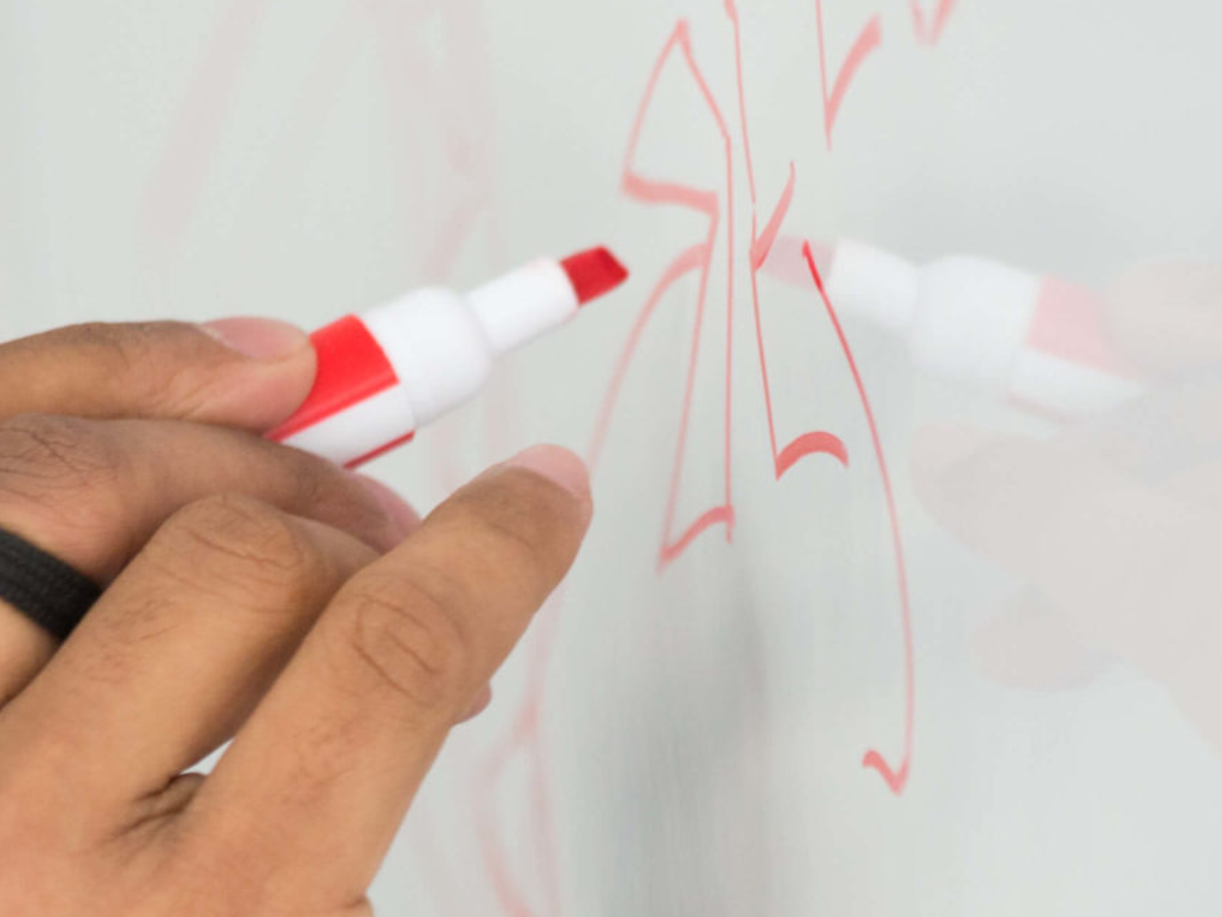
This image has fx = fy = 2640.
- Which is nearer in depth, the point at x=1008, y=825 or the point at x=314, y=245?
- the point at x=1008, y=825
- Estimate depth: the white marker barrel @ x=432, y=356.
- around 28.1 cm
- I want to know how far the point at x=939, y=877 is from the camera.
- around 25.5 cm
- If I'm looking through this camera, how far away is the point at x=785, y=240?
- around 27.3 cm
